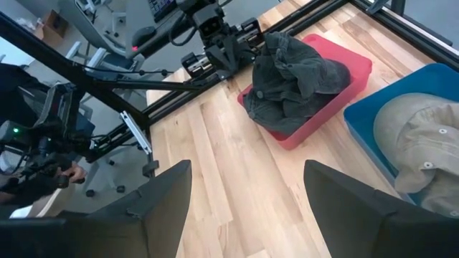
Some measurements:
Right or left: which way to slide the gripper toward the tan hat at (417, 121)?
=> Measured against the claw, the tan hat at (417, 121) lies right.
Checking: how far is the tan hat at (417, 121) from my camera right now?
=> As far as I can tell, the tan hat at (417, 121) is 34.9 cm from the camera.
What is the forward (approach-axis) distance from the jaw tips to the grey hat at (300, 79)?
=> The axial distance from the jaws to the grey hat at (300, 79) is 35.0 cm.
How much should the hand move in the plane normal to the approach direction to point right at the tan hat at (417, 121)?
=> To line the gripper up with the tan hat at (417, 121) in its own frame, it should move 27.7 cm right and 5.4 cm down.
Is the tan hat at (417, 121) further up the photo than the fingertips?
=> Yes.
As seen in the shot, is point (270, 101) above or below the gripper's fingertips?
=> In the shot, point (270, 101) is above the gripper's fingertips.
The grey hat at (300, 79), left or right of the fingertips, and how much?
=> With respect to the gripper tips, the lateral displacement of the grey hat at (300, 79) is 12.6 cm right.
